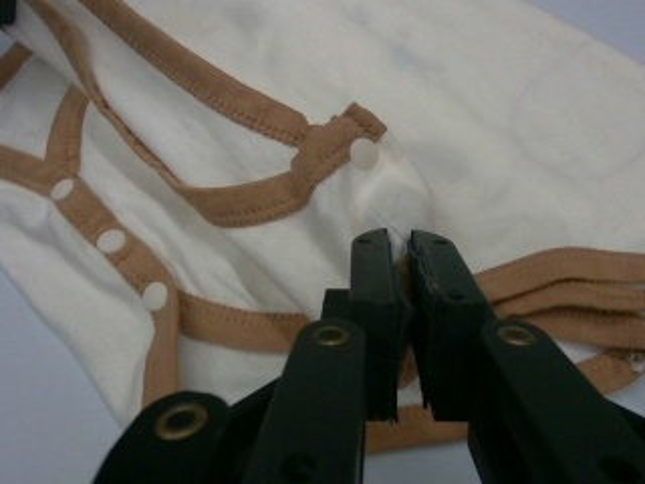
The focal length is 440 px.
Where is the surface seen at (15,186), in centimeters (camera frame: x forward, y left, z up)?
(17.2, 11.3, 2.1)

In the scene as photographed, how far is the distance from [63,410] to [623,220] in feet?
0.62

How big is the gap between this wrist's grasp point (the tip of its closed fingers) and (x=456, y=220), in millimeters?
50

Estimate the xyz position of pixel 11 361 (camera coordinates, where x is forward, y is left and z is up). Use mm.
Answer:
(144, 96, -37)

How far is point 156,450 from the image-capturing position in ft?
0.17

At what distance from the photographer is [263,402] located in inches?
2.53

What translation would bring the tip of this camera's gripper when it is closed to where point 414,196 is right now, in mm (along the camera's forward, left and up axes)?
(-4, -4, 18)

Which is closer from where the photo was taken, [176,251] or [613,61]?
[176,251]

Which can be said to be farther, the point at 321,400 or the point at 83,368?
the point at 83,368

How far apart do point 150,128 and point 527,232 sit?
134 millimetres

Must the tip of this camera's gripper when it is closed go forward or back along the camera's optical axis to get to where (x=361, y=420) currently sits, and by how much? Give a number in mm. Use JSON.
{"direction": "back", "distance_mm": 59}

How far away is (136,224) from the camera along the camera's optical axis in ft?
0.52

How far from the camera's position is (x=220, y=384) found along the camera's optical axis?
0.14 meters

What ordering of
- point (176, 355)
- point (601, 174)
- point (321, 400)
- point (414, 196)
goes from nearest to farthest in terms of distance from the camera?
point (321, 400) < point (414, 196) < point (176, 355) < point (601, 174)

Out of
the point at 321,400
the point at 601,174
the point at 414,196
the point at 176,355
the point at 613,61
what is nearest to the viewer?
the point at 321,400

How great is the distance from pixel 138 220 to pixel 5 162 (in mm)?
60

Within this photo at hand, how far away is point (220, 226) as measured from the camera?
0.441 ft

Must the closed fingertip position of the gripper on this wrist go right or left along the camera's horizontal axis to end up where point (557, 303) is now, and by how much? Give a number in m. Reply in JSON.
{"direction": "right", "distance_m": 0.053}

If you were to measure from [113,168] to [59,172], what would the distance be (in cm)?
1.9

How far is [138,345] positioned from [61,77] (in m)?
0.13

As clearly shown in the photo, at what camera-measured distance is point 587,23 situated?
18.5 centimetres

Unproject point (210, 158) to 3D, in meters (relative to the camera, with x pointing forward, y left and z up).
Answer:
(0.139, 0.034, 0.026)

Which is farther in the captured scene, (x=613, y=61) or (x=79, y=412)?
(x=613, y=61)

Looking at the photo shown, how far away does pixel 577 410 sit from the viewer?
5.0 cm

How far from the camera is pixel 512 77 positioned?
175 mm

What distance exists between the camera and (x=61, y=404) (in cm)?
13.7

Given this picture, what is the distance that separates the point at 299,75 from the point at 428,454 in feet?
0.49
